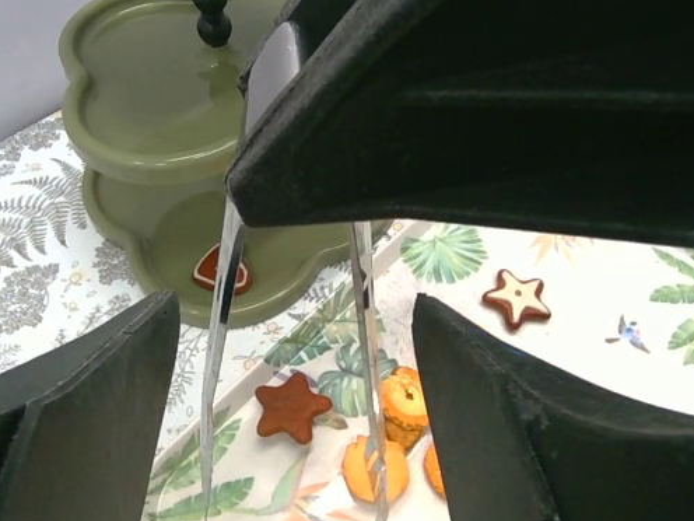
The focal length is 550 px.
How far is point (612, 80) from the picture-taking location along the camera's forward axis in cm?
6.9

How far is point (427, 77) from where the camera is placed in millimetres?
73

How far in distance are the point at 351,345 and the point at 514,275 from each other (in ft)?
0.45

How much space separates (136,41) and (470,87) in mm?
386

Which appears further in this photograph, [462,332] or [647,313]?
[647,313]

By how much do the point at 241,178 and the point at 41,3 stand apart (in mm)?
507

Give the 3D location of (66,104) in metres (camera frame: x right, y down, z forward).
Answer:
(-0.178, -0.099, 0.330)

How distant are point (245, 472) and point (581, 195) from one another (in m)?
0.33

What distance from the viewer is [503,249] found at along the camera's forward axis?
45.8 centimetres

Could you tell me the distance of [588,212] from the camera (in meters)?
0.09

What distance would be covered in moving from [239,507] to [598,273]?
0.32 m

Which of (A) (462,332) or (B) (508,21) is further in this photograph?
(A) (462,332)

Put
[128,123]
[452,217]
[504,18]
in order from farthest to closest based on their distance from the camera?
[128,123], [452,217], [504,18]

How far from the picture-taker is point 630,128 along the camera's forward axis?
3.15 inches

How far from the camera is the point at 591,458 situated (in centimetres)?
6.2

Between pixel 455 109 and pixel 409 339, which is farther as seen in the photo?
pixel 409 339

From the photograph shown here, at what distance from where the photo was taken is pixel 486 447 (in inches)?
3.73

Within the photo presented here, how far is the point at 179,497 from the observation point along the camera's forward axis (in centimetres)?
35.0

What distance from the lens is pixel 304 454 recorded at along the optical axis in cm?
36.5

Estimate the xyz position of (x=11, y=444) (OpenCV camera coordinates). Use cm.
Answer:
(-4.0, 2.2, 6.2)

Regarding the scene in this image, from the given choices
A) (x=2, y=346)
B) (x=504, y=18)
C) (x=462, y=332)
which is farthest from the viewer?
(x=2, y=346)

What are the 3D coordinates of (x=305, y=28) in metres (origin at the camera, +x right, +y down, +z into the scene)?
(-0.008, -0.043, 0.099)

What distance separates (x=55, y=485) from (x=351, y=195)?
6.1 cm
